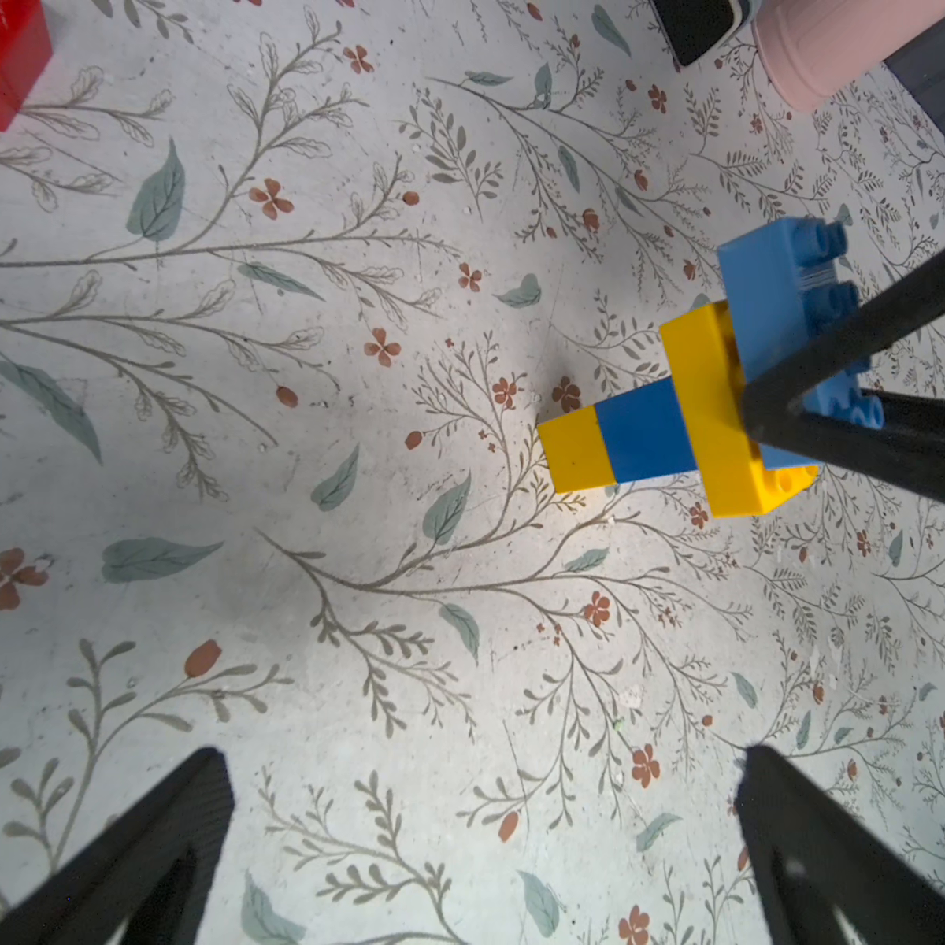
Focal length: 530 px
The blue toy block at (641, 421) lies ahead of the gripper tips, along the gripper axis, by 11.0cm.
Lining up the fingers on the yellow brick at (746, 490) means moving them 7.9cm to the right and 1.3cm up.
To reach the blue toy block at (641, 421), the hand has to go right.
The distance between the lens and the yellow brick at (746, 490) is 15.7cm.
